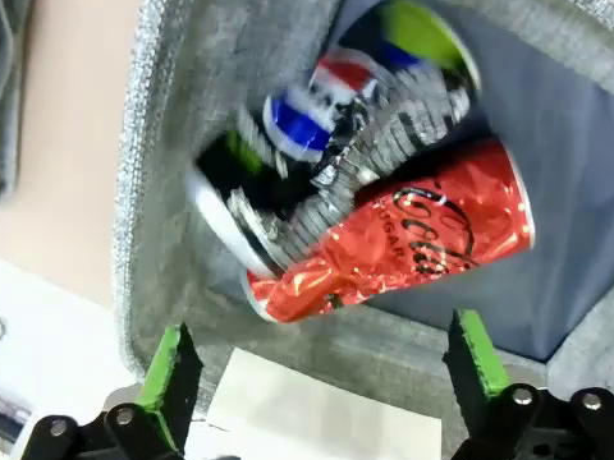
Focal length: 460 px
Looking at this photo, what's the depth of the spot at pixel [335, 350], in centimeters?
24.7cm.
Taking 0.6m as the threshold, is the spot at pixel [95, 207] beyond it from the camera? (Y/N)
N.
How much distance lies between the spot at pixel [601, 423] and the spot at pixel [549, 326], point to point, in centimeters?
18.1cm.
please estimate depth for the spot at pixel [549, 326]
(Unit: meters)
0.242m.
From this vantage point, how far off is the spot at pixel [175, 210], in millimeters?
191mm.
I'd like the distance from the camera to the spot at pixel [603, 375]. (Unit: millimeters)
235mm.
